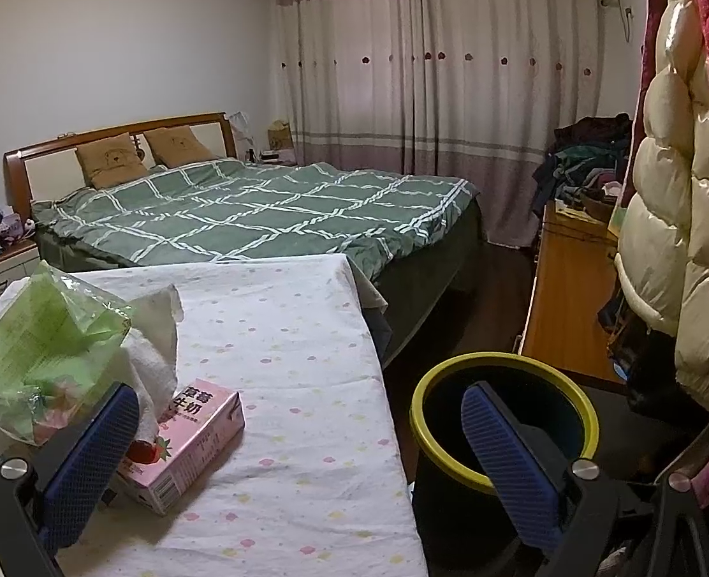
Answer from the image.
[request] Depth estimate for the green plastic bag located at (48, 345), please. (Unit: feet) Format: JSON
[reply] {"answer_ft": 0.8}
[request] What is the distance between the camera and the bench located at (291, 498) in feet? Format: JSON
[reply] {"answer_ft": 0.9}
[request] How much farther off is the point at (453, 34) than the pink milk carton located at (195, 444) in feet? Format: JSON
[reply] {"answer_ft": 7.4}
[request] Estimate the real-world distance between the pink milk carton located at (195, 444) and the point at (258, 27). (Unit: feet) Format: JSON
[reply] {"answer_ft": 13.0}
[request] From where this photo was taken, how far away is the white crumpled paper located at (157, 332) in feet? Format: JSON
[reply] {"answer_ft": 1.0}
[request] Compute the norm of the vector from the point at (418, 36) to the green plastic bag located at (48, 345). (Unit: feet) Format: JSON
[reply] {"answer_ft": 10.7}
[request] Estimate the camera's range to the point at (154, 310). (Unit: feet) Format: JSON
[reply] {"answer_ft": 1.0}
